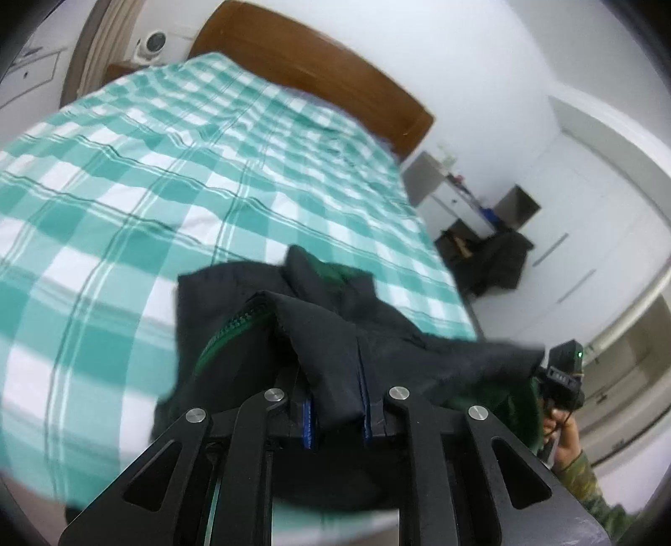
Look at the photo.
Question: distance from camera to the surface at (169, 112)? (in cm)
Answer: The surface at (169, 112) lies at roughly 56.0 cm from the camera.

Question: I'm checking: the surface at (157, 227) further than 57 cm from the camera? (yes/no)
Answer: No

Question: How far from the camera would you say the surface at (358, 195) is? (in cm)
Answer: The camera sees the surface at (358, 195) at a depth of 101.7 cm.

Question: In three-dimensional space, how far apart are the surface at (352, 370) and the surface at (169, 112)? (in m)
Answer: Straight-line distance, the surface at (352, 370) to the surface at (169, 112): 0.880 m.

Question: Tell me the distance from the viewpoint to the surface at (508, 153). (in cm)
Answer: Along the camera's viewing axis, the surface at (508, 153) is 188.1 cm out.

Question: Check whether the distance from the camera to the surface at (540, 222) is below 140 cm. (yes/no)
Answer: No

